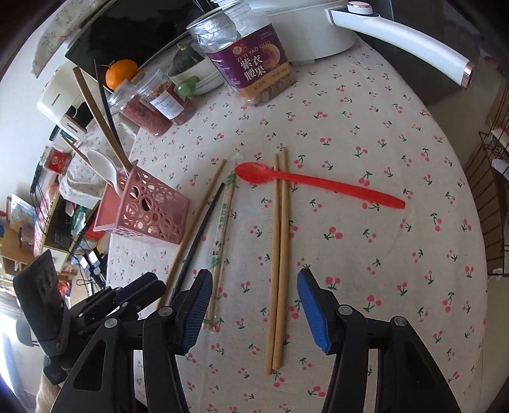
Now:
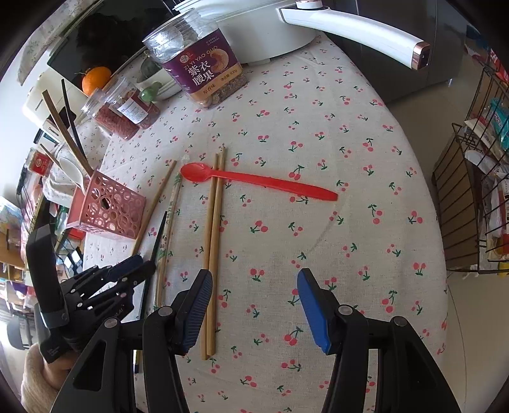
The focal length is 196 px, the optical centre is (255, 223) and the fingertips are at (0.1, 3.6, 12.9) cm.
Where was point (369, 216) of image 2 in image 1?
[431, 223]
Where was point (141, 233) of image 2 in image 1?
[186, 238]
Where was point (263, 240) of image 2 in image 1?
[337, 247]
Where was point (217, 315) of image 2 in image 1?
[286, 327]
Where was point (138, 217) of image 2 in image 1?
[182, 219]
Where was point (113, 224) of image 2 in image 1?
[154, 228]
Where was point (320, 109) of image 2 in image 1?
[377, 116]
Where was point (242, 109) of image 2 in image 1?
[296, 109]
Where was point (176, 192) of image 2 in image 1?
[230, 193]
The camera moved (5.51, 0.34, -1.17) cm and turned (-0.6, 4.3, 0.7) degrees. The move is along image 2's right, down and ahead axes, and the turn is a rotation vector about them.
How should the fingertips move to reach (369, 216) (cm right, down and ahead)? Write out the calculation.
Same point in image 1: (431, 223)
Lens distortion: too large to triangulate
Estimated depth ≈ 15.2 cm
Right of the camera ≈ 10.0 cm
Down from the camera ≈ -0.6 cm
Offset = (right, down, depth) - fingertips = (10.0, -0.6, 15.2) - (0.1, 3.6, 12.9) = (9.9, -4.2, 2.3) cm
Between the fingers? no
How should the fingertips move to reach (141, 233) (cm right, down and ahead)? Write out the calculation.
Same point in image 1: (186, 238)
Lens distortion: too large to triangulate
Estimated depth ≈ 23.9 cm
Right of the camera ≈ -15.9 cm
Down from the camera ≈ 1.4 cm
Offset = (right, down, depth) - fingertips = (-15.9, 1.4, 23.9) - (0.1, 3.6, 12.9) = (-16.0, -2.2, 11.0) cm
Between the fingers? no
